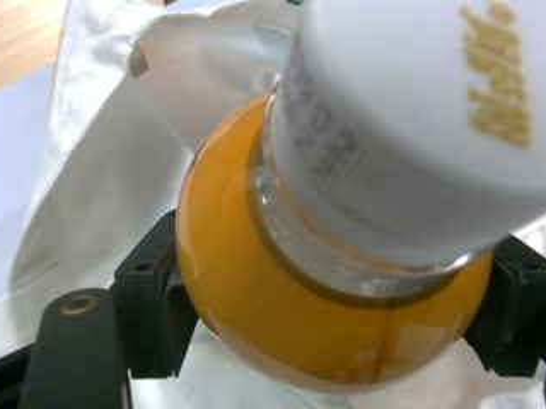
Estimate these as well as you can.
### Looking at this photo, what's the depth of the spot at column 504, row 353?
Close to 7 centimetres.

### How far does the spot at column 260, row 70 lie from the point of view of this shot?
It's roughly 22 centimetres from the lens.

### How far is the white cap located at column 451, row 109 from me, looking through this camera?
The white cap located at column 451, row 109 sits about 4 centimetres away.

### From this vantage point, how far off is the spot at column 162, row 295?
7 centimetres from the camera.

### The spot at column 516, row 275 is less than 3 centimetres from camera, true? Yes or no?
No.

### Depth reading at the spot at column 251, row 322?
Roughly 7 centimetres.

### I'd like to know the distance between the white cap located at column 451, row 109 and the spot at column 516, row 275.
That's roughly 5 centimetres.

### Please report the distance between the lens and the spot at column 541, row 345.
The depth is 7 centimetres.

